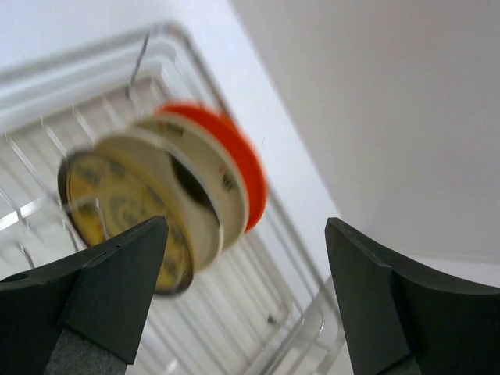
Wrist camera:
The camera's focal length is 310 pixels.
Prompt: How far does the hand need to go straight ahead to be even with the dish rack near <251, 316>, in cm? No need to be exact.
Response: 5cm.

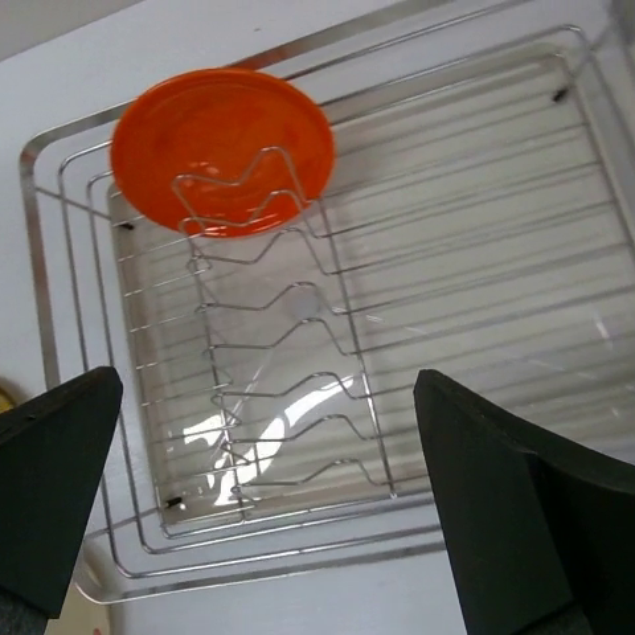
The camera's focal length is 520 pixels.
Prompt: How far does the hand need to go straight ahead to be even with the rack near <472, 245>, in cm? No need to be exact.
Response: 21cm.

